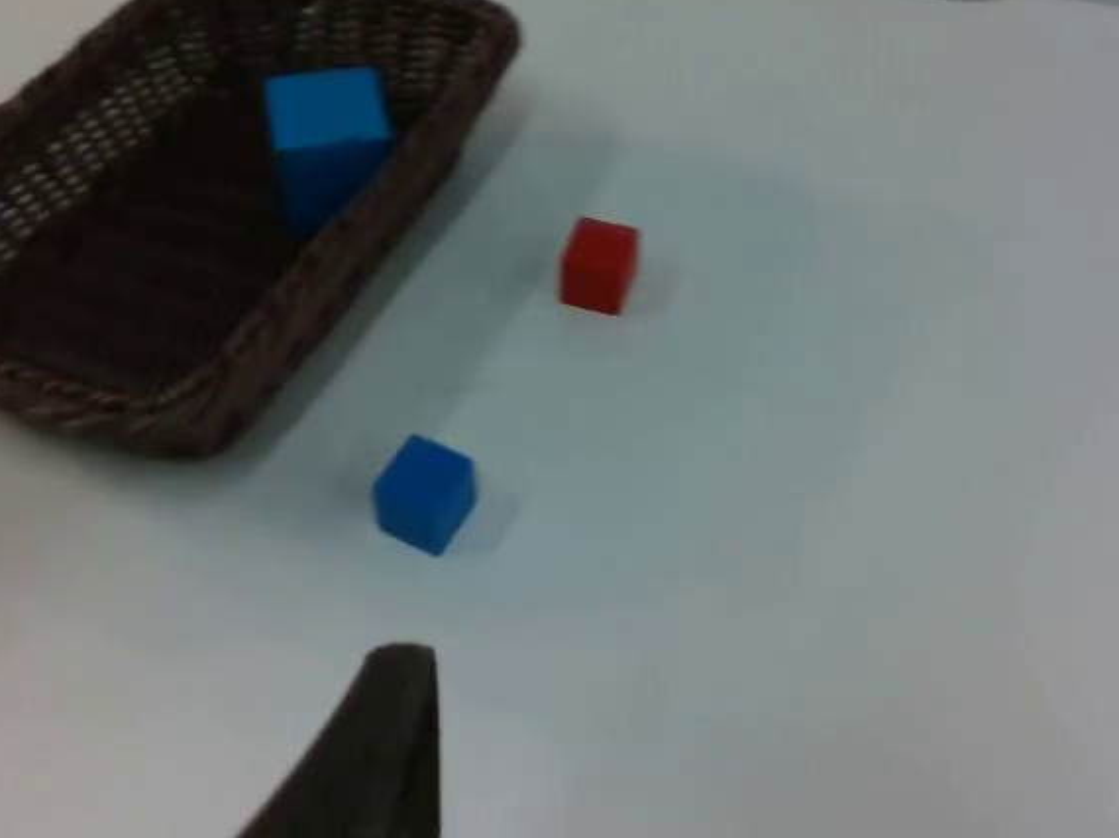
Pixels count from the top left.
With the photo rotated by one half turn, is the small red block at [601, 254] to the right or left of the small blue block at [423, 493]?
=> left
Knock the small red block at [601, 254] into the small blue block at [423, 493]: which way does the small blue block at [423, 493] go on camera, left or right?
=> left
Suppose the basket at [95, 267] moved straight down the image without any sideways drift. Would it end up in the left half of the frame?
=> yes
